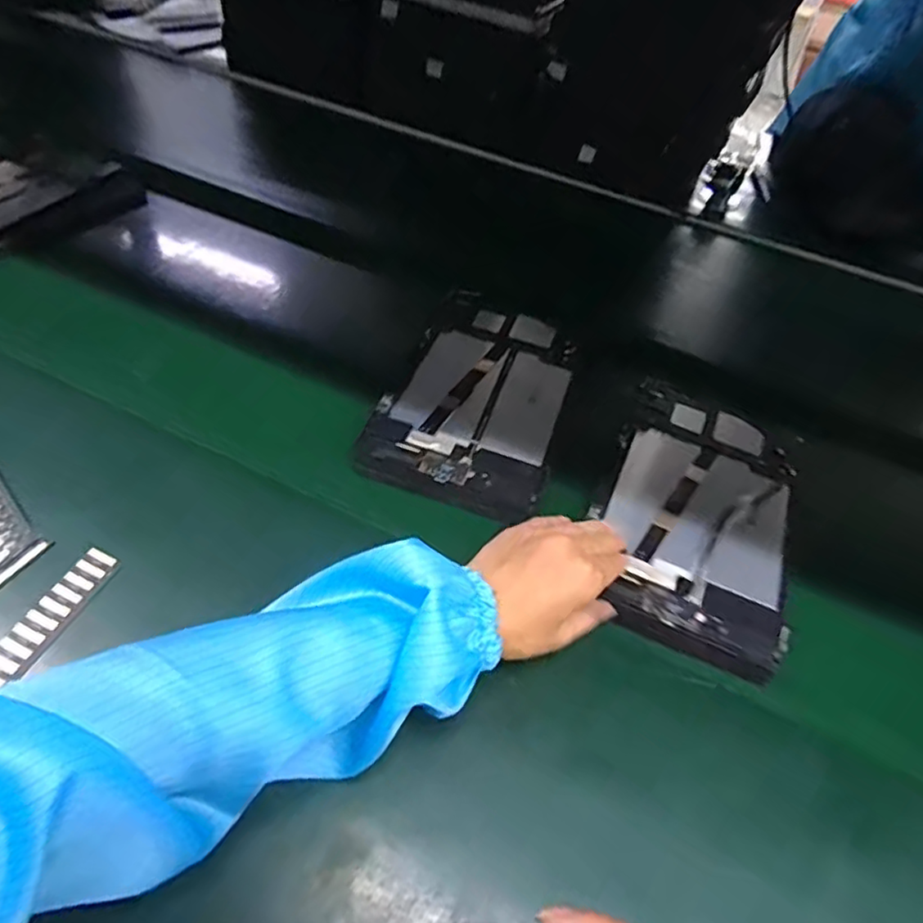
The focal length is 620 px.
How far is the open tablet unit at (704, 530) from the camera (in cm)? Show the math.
Endpoints: (646, 380), (765, 682)
Actual size ≈ 25.5 cm
Apparent size = √((765 − 646)² + (682 − 380)²) = 325 px
Distance from the camera = focal length × actual size / apparent size = 620 × 25.5 / 325 = 48.6 cm
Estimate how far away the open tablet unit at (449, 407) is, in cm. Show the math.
Endpoints: (476, 294), (407, 491)
Actual size ≈ 18.5 cm
Apparent size = √((476 − 407)² + (491 − 294)²) = 209 px
Distance from the camera = focal length × actual size / apparent size = 620 × 18.5 / 209 = 54.9 cm
